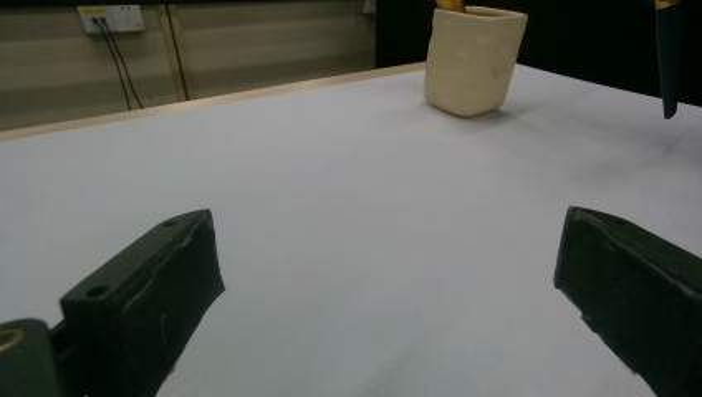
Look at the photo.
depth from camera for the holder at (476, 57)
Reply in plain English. I'd estimate 38 cm.
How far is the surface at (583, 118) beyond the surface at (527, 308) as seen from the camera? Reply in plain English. My estimate is 24 cm.
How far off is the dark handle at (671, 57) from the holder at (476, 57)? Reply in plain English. roughly 16 cm
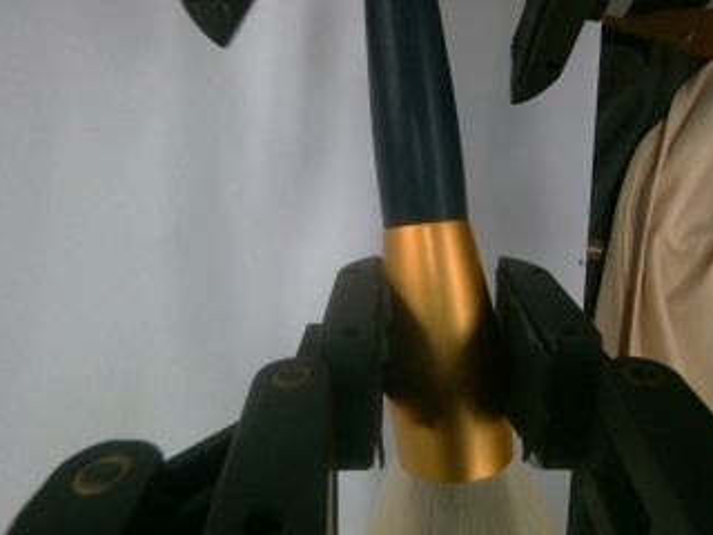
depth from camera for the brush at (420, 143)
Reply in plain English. I'd estimate 8 cm.
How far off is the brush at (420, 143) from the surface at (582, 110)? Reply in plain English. roughly 16 cm
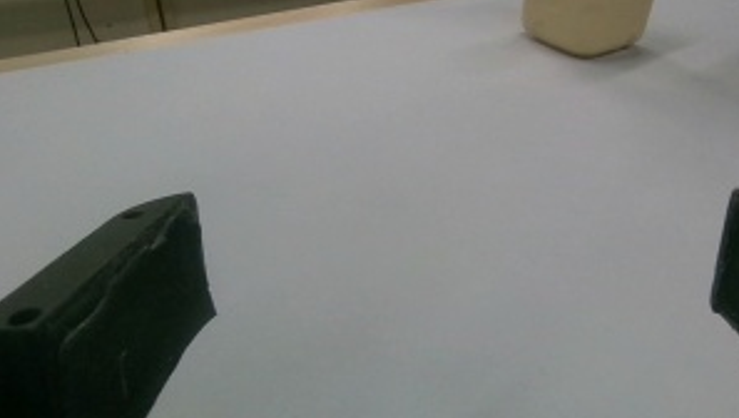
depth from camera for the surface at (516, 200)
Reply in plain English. I'd estimate 26 cm.
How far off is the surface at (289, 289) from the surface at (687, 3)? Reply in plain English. roughly 54 cm
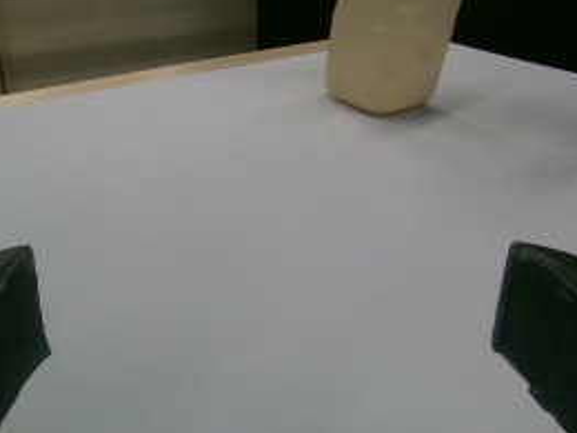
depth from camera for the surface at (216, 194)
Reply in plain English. I'd estimate 30 cm.
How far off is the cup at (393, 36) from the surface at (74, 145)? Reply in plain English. roughly 26 cm
